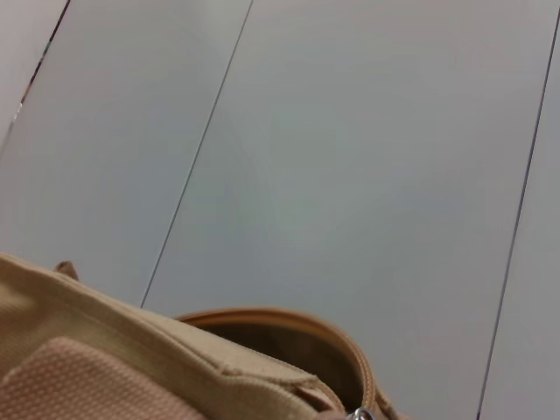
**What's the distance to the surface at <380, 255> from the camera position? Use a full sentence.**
The camera is separated from the surface at <380, 255> by 526 mm.

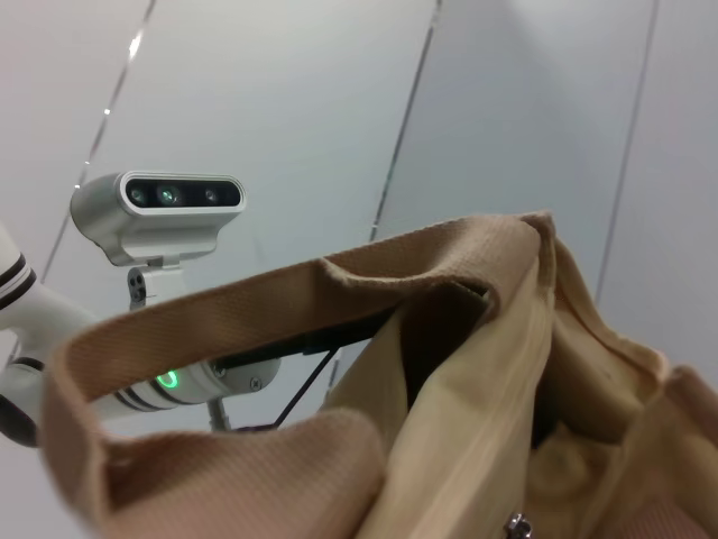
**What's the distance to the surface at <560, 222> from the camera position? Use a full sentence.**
The camera is separated from the surface at <560, 222> by 738 mm.

